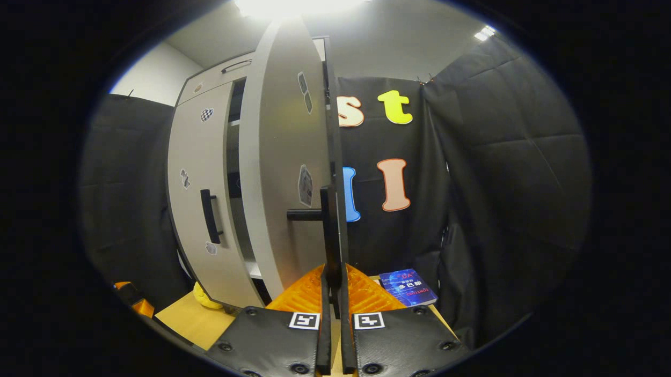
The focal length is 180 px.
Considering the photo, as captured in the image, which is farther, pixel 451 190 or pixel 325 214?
pixel 451 190

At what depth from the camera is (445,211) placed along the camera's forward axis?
39.7cm

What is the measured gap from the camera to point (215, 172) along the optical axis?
167 mm

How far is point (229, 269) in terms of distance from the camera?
0.563ft

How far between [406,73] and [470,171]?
0.446 metres

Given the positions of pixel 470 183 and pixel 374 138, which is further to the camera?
pixel 374 138

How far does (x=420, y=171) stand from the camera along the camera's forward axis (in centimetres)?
43.5

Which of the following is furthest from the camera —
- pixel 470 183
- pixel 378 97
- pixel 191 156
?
pixel 378 97

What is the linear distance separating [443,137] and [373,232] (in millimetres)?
357

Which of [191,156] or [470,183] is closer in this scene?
[191,156]

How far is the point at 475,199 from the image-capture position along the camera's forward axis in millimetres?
294

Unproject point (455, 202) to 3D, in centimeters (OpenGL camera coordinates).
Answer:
(31.2, -3.9, -36.9)

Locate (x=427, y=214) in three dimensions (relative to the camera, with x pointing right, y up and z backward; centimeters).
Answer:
(25.4, -8.1, -42.6)

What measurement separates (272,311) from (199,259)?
204mm

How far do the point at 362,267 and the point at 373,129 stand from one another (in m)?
0.456

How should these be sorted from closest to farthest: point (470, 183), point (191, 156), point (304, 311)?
point (304, 311), point (191, 156), point (470, 183)

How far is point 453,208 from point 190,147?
1.851 ft

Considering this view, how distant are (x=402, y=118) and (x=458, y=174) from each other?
0.237 metres

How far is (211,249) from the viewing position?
0.170m

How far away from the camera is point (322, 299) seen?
0.271ft

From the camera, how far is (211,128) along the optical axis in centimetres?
16.5

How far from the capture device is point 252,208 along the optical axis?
99 mm

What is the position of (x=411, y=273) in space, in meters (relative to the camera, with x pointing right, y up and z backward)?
(0.167, -0.208, -0.306)
